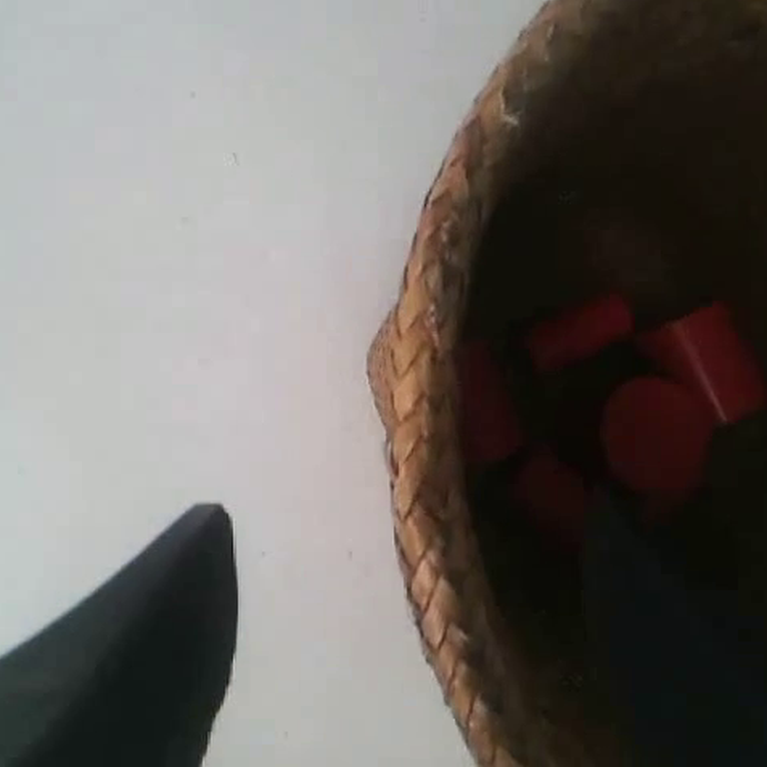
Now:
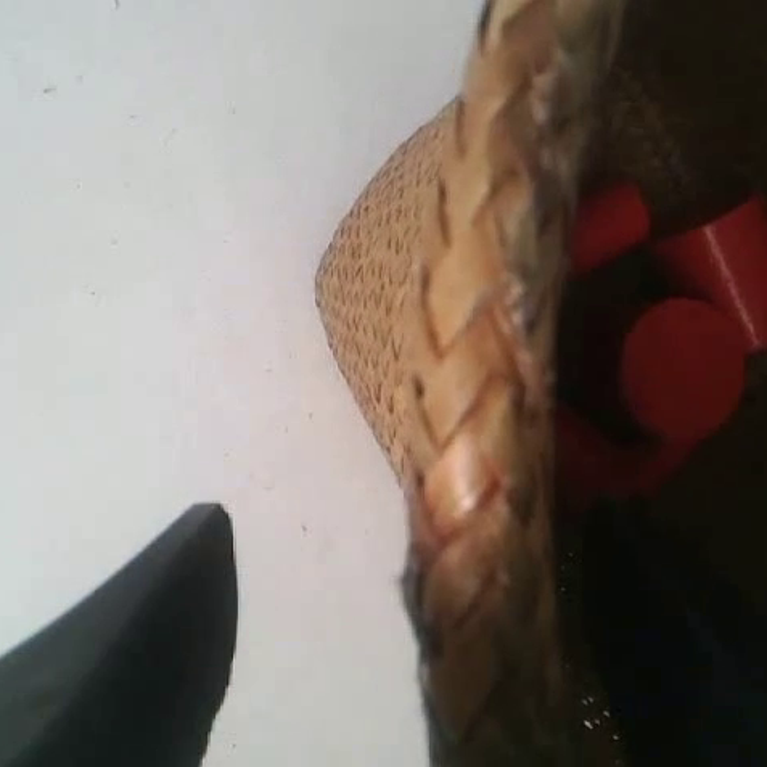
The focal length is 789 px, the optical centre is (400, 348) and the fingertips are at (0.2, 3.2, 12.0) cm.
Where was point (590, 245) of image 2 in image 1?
[585, 339]
